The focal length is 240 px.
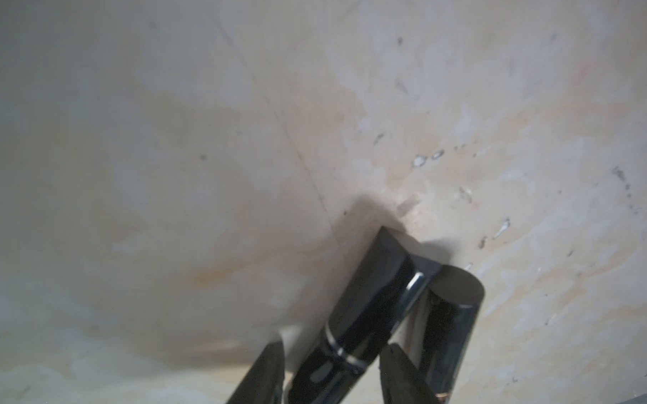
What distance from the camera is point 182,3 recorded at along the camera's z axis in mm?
47

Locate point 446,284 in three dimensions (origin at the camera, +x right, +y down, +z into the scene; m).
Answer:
(0.042, 0.026, 0.080)

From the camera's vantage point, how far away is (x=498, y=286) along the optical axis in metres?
0.10

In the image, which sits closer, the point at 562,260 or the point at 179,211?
the point at 179,211

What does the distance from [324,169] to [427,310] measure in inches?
2.25

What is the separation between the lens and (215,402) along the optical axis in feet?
0.30

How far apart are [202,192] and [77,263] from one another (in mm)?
37

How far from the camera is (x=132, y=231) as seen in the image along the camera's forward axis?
0.199 ft

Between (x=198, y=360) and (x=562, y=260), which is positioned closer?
(x=198, y=360)

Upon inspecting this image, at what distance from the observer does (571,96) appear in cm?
7.2

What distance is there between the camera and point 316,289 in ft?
0.26

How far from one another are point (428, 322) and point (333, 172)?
0.06 m

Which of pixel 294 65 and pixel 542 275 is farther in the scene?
pixel 542 275

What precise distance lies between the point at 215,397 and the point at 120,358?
0.04 m

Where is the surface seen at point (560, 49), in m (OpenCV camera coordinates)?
(0.063, -0.038, 0.065)

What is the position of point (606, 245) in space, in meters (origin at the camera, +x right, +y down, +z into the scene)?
(0.126, 0.018, 0.105)

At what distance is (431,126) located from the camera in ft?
0.22

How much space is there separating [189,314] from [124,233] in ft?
0.10

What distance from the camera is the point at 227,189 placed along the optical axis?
2.43 inches

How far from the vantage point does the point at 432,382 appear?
0.287 ft

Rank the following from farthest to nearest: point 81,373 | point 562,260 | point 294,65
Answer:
point 562,260
point 81,373
point 294,65

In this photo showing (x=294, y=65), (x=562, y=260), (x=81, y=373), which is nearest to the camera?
(x=294, y=65)

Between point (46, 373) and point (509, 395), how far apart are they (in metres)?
0.23
